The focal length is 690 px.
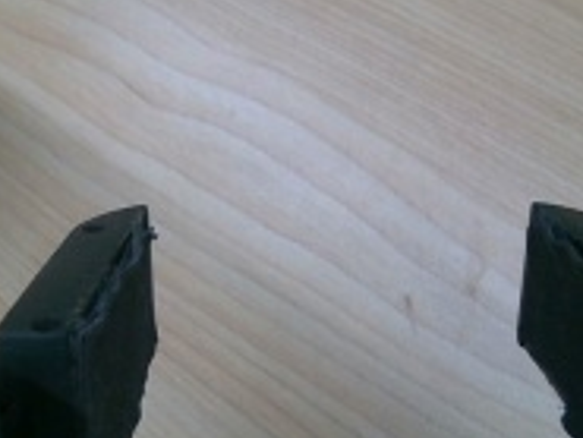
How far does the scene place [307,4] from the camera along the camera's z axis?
22.2 cm

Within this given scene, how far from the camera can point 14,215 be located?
0.621 ft

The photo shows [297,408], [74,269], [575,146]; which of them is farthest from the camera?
[575,146]

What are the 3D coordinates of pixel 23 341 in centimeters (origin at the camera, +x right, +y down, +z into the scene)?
(-2.6, 1.2, 6.7)

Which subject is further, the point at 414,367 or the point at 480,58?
the point at 480,58

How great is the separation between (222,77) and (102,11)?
4.9 centimetres

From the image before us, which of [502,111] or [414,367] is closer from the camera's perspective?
[414,367]

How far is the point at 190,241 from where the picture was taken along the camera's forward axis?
0.610 ft

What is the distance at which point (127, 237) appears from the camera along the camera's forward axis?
0.090 metres

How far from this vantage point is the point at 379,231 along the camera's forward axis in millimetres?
187

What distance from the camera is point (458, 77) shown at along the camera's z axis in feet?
0.686

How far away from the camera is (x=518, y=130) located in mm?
201

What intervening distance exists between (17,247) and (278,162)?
0.076m

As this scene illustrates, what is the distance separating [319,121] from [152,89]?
52 mm

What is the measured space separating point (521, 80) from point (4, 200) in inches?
6.15

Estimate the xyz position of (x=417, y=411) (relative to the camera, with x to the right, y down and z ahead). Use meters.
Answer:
(0.030, 0.046, 0.167)

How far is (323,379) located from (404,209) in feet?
0.172

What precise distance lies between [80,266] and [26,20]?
165 mm

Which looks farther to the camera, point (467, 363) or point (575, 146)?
point (575, 146)

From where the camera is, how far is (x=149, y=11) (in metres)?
0.221

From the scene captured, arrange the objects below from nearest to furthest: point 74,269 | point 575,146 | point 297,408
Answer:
point 74,269
point 297,408
point 575,146

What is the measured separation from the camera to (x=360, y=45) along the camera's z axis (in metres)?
0.215

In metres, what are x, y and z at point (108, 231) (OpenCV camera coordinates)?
(-0.025, 0.002, 0.092)
